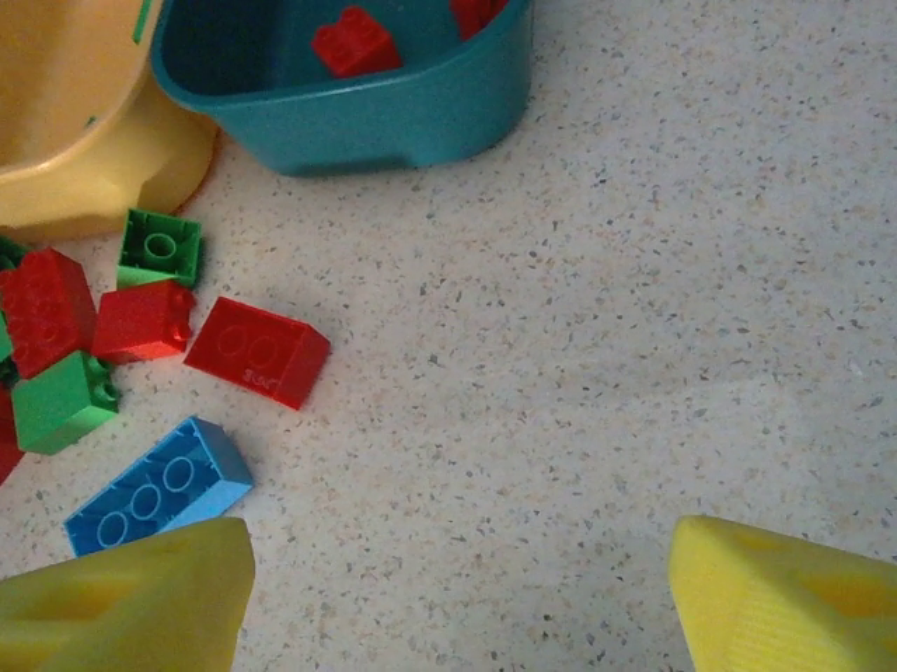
Query: Measuring sideways from the green lego located at (70,399), which edge of the frame, right or left, could a ruler reach in the shortest distance?
Result: left
Query: If I nudge the red lego located at (266,353) away from the green lego located at (70,399), which way does it travel in the photo, right or left?
Result: right
Query: Which of the blue lego located at (194,475) or the red lego located at (266,353) would a wiper moving upward from the image's bottom border reach sooner?
Result: the blue lego
